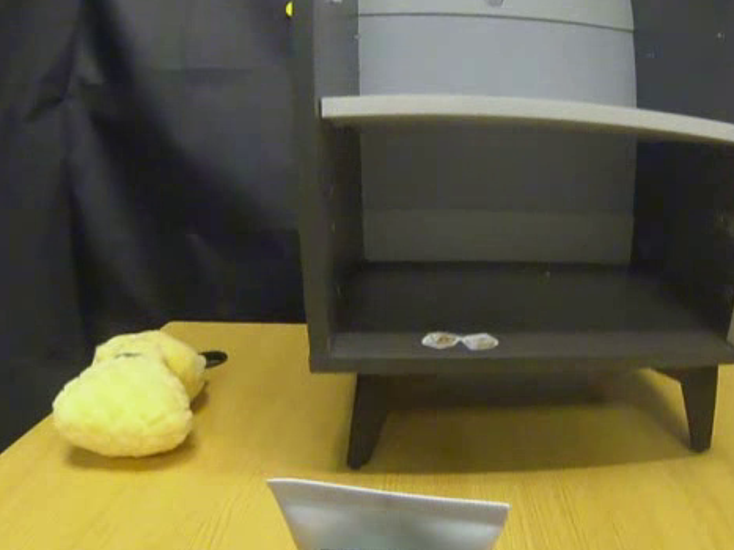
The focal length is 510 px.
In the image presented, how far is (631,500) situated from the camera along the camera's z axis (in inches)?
12.42

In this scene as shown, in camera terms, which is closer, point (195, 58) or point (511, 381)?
point (511, 381)

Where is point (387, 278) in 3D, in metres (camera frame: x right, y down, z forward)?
(0.020, 0.004, 0.522)

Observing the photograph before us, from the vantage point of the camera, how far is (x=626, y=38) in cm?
50.3

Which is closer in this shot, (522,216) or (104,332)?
(522,216)

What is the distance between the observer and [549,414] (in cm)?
45.7

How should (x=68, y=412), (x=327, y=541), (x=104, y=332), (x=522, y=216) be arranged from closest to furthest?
(x=327, y=541)
(x=68, y=412)
(x=522, y=216)
(x=104, y=332)

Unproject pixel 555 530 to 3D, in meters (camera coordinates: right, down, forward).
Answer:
(0.130, 0.199, 0.297)

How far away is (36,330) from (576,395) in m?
0.841

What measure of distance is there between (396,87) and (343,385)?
39.5 centimetres

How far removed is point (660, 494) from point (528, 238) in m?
0.345

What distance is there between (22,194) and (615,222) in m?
0.895

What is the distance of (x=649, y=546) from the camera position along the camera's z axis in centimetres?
26.3

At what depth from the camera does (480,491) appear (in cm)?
35.3

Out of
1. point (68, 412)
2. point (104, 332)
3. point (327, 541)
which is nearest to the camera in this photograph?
point (327, 541)

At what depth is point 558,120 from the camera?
304 millimetres

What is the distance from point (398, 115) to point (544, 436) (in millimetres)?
332

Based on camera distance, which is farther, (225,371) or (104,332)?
(104,332)

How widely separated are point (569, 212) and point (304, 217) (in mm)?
345

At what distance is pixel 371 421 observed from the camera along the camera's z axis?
39.6cm

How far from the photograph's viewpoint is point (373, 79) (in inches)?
21.68

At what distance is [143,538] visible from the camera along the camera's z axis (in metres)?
0.315

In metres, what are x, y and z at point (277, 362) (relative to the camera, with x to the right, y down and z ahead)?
(-0.116, 0.126, 0.647)
